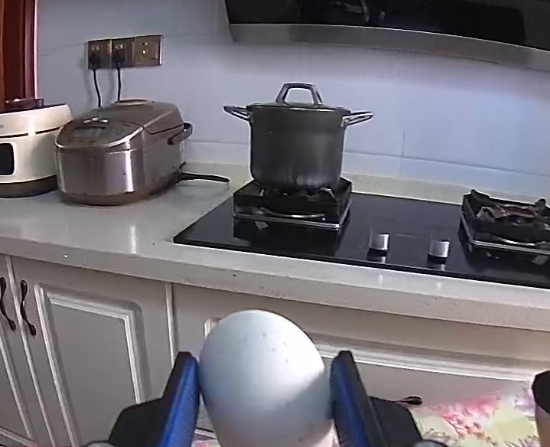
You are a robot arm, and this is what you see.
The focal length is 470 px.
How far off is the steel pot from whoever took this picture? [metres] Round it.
0.87
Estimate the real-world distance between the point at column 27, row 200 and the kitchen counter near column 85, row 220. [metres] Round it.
0.28
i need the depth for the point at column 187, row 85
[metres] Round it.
1.27
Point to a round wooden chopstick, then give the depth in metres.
not in this picture
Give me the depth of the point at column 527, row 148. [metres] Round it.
1.09
